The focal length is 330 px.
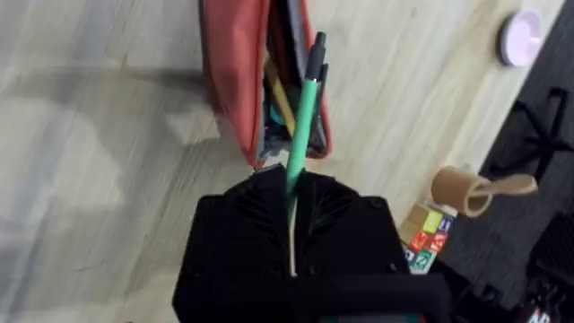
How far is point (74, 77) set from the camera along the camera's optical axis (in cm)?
27.0

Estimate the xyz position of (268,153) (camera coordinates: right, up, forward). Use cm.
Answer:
(-2.1, 0.3, 30.7)

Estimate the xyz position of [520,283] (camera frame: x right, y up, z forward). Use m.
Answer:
(1.881, -1.044, 2.682)

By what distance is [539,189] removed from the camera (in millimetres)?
2391

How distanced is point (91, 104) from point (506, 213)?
265.4 centimetres

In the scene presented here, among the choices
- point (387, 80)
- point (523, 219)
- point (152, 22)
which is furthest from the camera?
point (523, 219)

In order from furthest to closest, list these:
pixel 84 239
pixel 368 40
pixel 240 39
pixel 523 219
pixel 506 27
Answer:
1. pixel 523 219
2. pixel 506 27
3. pixel 368 40
4. pixel 84 239
5. pixel 240 39

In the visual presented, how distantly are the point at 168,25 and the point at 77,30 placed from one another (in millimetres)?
70

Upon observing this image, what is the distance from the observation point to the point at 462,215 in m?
2.063

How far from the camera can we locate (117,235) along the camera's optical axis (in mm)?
320

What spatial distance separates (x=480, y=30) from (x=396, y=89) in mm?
158

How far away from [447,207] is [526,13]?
30.1 cm

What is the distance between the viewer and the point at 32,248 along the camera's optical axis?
29.2 centimetres

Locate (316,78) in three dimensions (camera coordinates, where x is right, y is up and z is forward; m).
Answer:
(0.016, 0.051, 0.213)

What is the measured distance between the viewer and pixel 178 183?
33.1 cm

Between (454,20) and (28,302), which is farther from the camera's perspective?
(454,20)

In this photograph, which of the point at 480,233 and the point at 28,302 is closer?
the point at 28,302

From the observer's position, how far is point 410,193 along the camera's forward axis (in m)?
0.482

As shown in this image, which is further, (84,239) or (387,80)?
(387,80)

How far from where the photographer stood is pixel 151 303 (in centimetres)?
35.5

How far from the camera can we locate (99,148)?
29.2cm

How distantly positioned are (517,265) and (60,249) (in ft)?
10.178

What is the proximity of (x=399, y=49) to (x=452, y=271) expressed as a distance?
1238 mm
